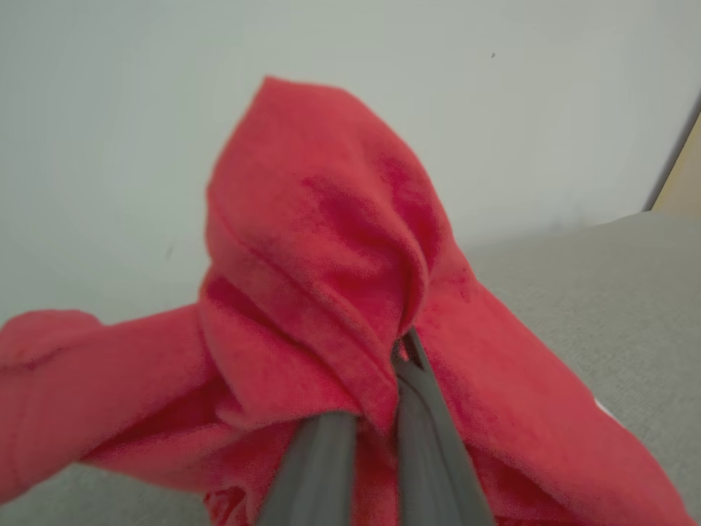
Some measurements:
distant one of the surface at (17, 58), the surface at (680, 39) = surface at (680, 39)
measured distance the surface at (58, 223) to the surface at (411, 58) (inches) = 13.2
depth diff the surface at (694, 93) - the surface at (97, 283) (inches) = 14.9
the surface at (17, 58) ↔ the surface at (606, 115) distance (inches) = 28.3
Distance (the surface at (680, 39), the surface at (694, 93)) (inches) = 8.4
